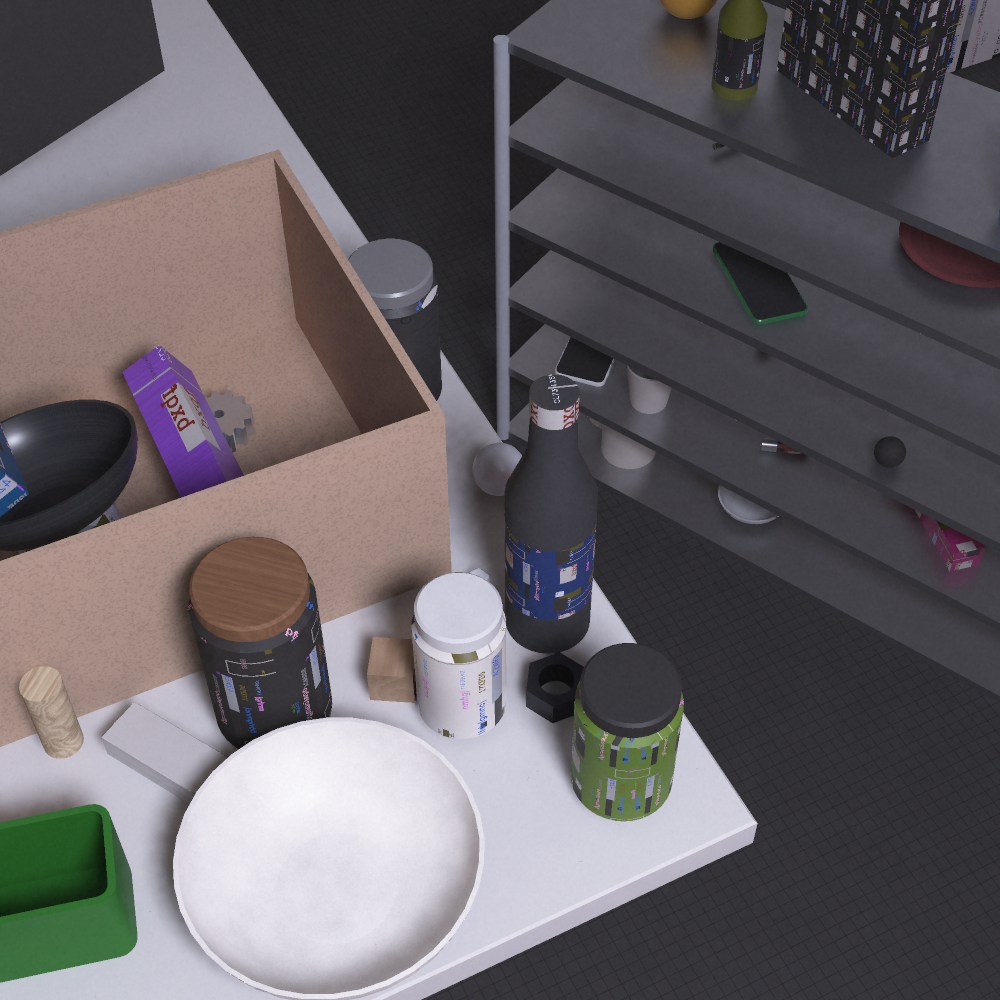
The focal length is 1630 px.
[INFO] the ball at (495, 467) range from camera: 119.1 cm
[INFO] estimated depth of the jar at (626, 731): 96.1 cm
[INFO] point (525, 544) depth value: 104.3 cm
